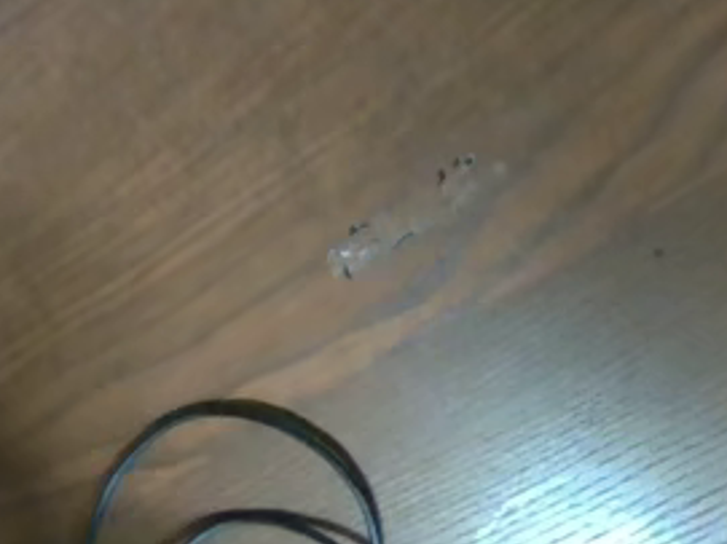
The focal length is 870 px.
Of point (x=170, y=296) and point (x=505, y=154), which is a longer way from the camera? Answer: point (x=170, y=296)
I'd like the distance from the camera to point (x=655, y=467). Answer: roughly 13.2 in
Distance from camera to point (x=140, y=146): does it exceed 20 in? (yes/no) Answer: no
Compute the depth of point (x=232, y=65) in camera coordinates. Answer: roughly 14.1 in
